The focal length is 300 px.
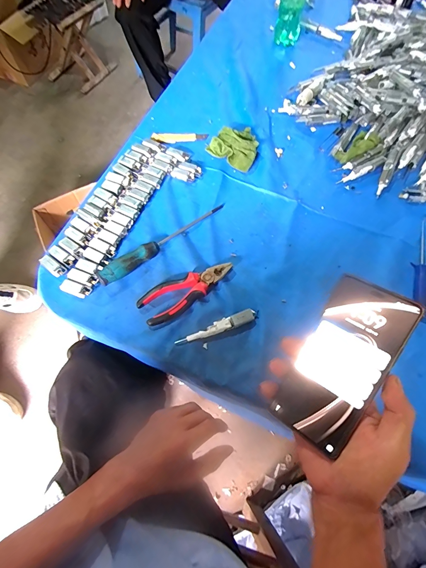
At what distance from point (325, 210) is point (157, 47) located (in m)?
1.195

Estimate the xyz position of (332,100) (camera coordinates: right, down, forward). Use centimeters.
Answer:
(25.2, -38.6, 62.5)

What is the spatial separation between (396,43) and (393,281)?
23.36 inches

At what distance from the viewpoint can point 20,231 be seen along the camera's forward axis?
4.498 feet

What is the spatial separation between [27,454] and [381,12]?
1.649 metres

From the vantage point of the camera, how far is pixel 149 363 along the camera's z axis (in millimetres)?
452

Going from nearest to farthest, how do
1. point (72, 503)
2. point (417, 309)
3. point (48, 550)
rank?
1. point (417, 309)
2. point (48, 550)
3. point (72, 503)

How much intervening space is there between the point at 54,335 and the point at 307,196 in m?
0.989

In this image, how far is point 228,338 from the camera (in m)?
0.449

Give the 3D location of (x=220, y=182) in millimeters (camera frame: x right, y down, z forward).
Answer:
(15, -193, 568)

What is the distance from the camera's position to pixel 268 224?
1.757ft

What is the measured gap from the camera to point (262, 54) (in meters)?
0.745

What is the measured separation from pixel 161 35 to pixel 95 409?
1.957 meters

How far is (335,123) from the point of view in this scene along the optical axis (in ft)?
2.080

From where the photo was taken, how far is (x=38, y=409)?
1.002 m

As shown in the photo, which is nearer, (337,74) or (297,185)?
(297,185)

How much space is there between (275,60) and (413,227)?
53.2cm

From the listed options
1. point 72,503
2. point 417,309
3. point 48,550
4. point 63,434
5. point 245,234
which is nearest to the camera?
point 417,309

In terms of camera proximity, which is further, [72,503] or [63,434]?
[63,434]

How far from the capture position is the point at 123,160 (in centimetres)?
56.9

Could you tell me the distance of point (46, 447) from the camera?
99.6 cm

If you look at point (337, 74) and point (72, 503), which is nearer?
point (72, 503)

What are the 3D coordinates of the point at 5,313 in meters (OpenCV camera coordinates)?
(-0.766, 0.108, 1.099)
